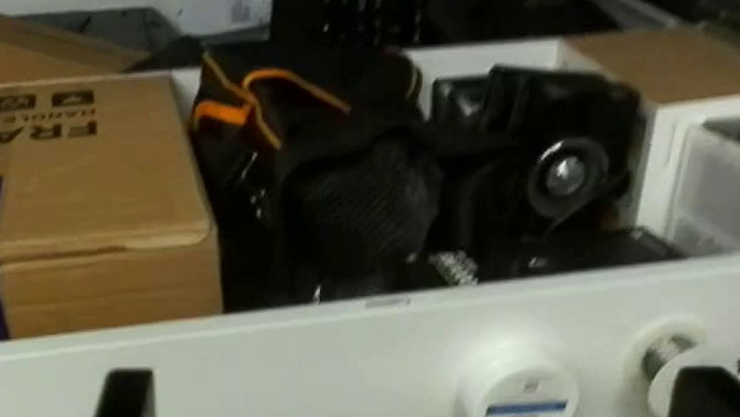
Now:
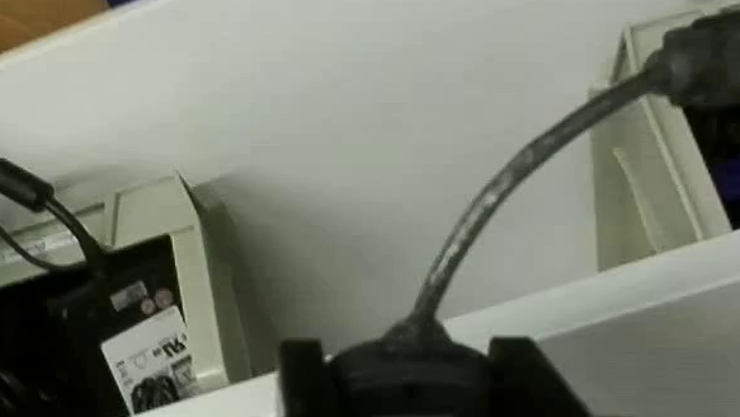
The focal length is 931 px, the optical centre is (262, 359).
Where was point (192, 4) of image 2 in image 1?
[20, 365]
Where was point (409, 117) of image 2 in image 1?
out of view
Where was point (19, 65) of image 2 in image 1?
out of view
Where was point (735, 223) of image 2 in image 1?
out of view
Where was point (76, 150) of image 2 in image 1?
out of view
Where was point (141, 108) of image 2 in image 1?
out of view
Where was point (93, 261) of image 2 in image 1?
out of view
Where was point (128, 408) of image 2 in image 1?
out of view
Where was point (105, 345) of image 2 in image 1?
out of view
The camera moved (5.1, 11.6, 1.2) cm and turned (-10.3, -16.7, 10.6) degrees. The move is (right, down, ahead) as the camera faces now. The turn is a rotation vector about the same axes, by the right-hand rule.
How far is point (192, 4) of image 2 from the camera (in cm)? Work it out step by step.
Same point in image 1: (20, 365)
Lens distortion: small
Corrected for the turn = (20, 365) rotated by (10.3, 16.7, -10.6) degrees = (284, 217)
Disparity in y = 217 − 4 = 213 px
Pixels from centre = 217 − 359 = -142 px
Depth = (focal length × move down − pixels from centre × move ahead) / disparity = (931 × 11.6 − (-142) × 1.2) / 213 = (10799.6 − (-170.4)) / 213 = 10970 / 213 = 51.5 cm
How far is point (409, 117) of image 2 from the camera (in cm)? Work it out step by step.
Same point in image 1: out of view, so can't triangulate
Depth by eye ≈ 56.2 cm
